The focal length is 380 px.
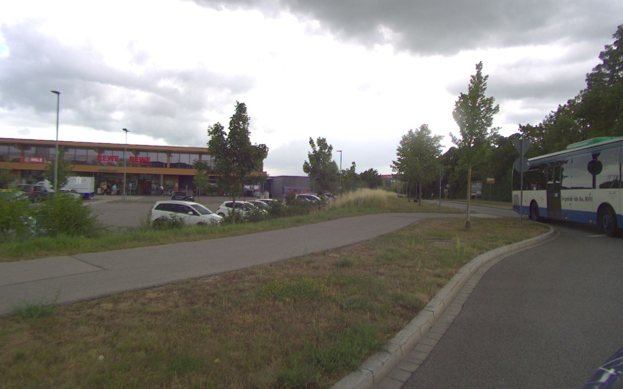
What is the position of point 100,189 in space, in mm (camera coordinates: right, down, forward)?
(-33252, -759, 59876)

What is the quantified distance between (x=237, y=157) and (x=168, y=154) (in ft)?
180

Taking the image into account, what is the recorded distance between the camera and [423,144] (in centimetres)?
2839

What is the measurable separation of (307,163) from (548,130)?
35.4 m

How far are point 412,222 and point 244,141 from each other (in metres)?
7.78

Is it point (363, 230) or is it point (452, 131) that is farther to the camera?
point (452, 131)

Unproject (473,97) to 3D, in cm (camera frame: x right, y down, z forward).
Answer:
(522, -300, 1237)

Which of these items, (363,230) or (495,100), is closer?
(363,230)

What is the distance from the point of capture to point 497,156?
5673 cm

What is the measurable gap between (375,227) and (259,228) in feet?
12.0

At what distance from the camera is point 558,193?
15895 millimetres

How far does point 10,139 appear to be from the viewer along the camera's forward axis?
5897 cm

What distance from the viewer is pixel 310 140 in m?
32.3

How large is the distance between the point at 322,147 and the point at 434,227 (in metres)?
20.2

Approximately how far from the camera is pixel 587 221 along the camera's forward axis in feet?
45.6

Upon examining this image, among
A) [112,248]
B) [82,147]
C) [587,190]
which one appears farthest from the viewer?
[82,147]

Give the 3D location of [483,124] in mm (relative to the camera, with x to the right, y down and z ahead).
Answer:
(5666, -2234, 12688)

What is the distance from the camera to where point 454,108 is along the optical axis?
1313 cm

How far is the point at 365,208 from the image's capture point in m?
21.2

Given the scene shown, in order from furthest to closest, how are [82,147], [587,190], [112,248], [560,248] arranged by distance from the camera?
[82,147]
[587,190]
[560,248]
[112,248]

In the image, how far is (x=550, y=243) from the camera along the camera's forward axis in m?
10.3

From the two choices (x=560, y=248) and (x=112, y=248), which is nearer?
(x=112, y=248)

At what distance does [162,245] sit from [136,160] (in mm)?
55328
